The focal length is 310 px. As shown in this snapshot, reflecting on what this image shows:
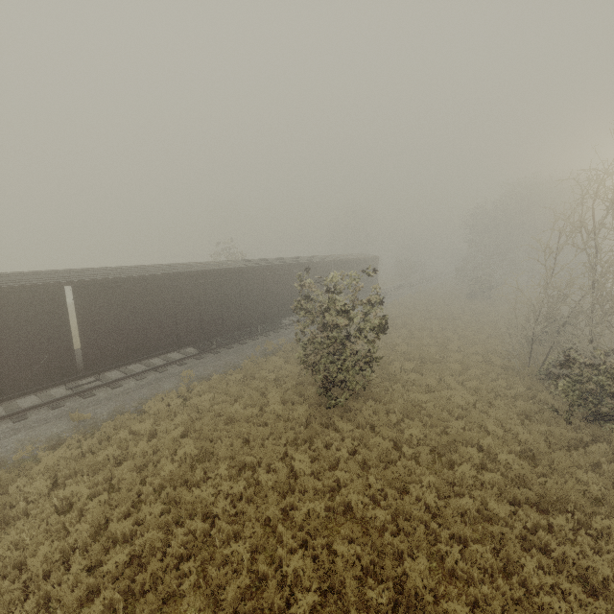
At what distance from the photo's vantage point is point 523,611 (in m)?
5.74

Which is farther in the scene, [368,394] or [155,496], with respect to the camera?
[368,394]

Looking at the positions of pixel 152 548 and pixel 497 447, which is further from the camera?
pixel 497 447

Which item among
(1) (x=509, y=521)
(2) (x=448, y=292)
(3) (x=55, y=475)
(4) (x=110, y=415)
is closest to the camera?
(1) (x=509, y=521)

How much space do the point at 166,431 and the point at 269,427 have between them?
12.2 feet

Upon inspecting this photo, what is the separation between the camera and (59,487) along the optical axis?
8.59 meters

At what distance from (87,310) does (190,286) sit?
4.37 meters

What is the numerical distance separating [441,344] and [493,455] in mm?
10455

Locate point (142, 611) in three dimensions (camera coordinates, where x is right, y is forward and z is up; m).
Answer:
(-3.01, 5.62, -5.58)

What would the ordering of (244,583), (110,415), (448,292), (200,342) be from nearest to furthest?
(244,583)
(110,415)
(200,342)
(448,292)

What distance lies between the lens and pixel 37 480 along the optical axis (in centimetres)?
828

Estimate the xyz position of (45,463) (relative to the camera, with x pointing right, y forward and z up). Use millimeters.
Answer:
(-7824, 9188, -4694)

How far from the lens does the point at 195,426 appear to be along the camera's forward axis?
10867 millimetres

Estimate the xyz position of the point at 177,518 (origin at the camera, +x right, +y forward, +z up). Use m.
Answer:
(-3.25, 7.72, -5.32)

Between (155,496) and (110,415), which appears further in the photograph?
(110,415)

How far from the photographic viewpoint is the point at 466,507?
7766mm

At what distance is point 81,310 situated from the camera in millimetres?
11281

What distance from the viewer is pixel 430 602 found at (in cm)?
594

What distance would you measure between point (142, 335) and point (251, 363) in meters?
5.50

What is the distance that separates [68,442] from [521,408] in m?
16.5
